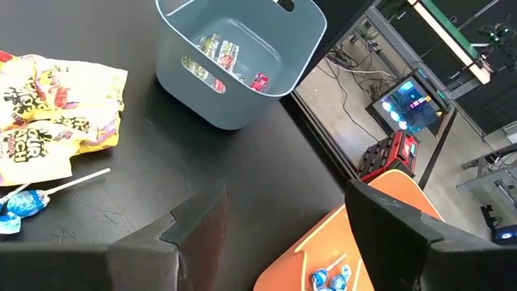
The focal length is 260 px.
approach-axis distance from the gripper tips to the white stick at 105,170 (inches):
5.9
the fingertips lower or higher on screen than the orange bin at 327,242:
higher
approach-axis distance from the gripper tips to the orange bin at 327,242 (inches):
8.3
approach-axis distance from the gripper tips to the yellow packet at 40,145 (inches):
4.2
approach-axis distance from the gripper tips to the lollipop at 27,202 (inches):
3.5
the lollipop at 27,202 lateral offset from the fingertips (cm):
20.5 to the left
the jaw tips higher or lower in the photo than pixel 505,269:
higher
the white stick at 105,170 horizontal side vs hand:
left
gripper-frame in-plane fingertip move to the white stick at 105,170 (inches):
6.9 to the left and 2.5 down
